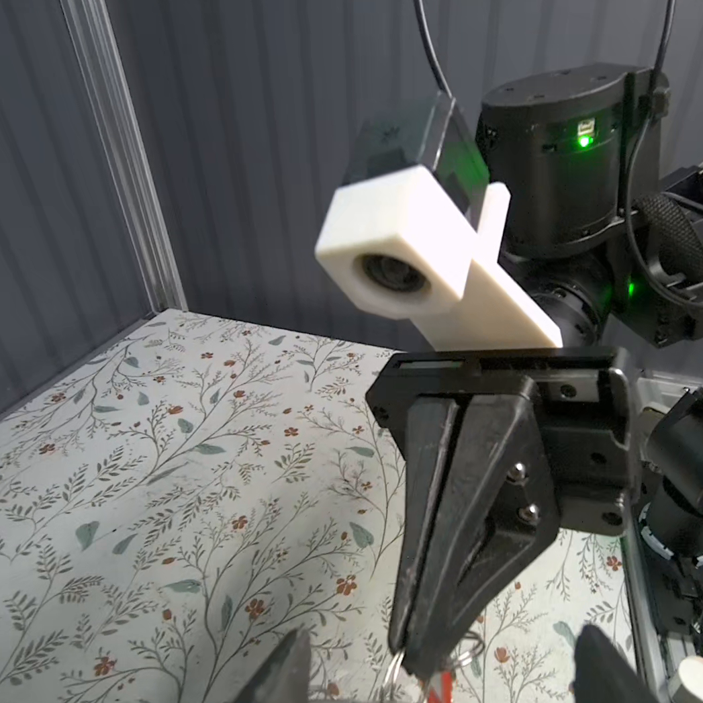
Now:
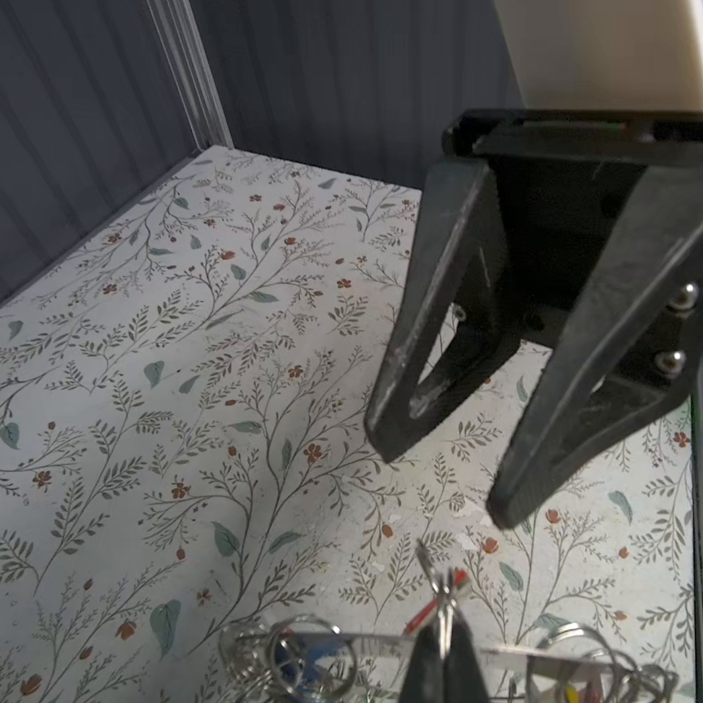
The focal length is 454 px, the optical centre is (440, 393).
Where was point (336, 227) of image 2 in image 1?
[284, 379]
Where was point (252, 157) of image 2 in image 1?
[205, 318]
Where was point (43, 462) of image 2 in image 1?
out of view
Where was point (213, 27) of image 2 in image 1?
[178, 214]
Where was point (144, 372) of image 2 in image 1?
[76, 534]
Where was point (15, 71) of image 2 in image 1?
out of view
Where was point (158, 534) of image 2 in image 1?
out of view
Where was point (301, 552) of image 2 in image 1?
out of view
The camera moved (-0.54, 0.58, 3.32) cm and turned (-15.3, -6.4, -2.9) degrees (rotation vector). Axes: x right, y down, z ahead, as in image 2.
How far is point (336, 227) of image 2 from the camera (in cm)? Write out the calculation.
Same point in image 1: (284, 379)
Lens distortion: small, but non-square pixels can throw off triangulation
Depth by eye ≈ 57.9 cm
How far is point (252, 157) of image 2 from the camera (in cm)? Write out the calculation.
Same point in image 1: (205, 318)
Lens distortion: small, but non-square pixels can throw off triangulation
Depth by eye ≈ 67.3 cm
